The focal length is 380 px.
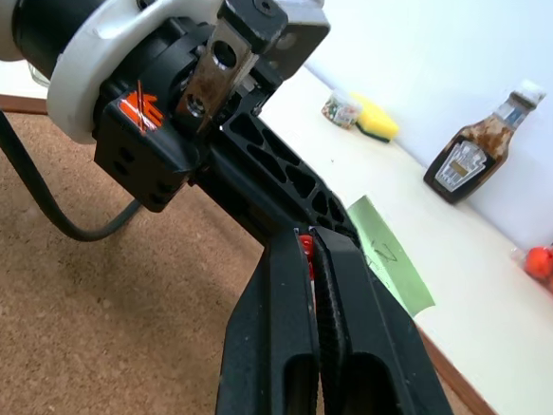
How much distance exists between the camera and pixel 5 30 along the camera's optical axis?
0.375ft

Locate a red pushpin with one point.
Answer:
[305, 243]

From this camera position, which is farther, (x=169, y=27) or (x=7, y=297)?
(x=7, y=297)

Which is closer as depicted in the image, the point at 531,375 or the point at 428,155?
the point at 531,375

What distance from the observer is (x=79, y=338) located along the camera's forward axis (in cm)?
15.7

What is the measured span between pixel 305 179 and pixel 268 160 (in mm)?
16

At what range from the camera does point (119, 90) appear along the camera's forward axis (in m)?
0.107

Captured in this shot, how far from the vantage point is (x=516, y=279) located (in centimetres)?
48.8

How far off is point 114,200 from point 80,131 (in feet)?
0.395

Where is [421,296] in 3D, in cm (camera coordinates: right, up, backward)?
(5.5, -3.4, -14.3)

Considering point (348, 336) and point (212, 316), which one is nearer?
point (348, 336)

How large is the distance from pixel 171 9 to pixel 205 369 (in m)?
0.151

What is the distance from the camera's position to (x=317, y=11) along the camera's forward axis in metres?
0.163

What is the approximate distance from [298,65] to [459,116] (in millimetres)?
562

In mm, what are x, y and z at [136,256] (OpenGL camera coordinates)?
(-78, -27, -204)

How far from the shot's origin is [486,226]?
596 mm

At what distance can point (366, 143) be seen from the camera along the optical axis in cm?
62.0

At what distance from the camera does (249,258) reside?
0.249m
